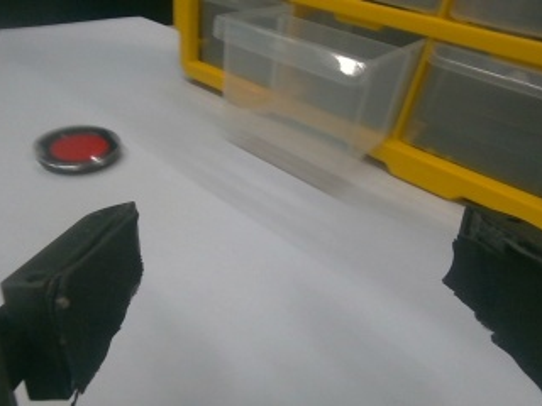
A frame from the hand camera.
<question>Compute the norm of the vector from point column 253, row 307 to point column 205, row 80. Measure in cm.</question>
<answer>It's about 29.2 cm.</answer>
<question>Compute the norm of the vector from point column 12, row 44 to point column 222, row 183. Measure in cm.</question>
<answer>It's about 39.5 cm.</answer>
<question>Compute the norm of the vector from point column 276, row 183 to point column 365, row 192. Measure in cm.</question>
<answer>It's about 7.0 cm.</answer>
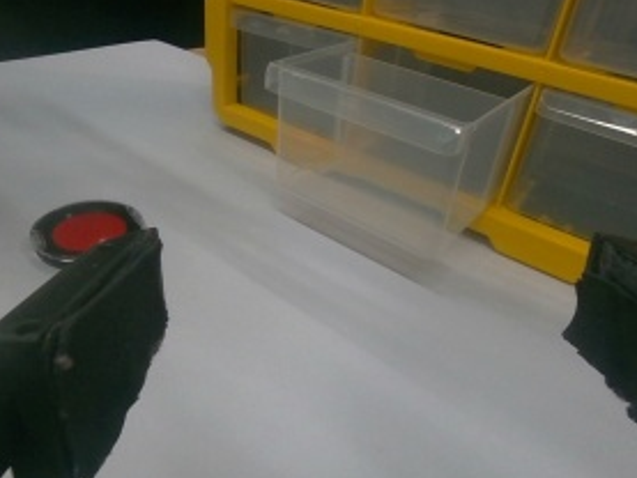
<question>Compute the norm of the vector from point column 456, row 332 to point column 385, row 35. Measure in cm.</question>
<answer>It's about 19.3 cm.</answer>
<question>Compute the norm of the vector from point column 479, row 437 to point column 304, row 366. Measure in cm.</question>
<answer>It's about 8.1 cm.</answer>
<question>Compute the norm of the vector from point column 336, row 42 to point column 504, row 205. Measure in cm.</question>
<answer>It's about 15.9 cm.</answer>
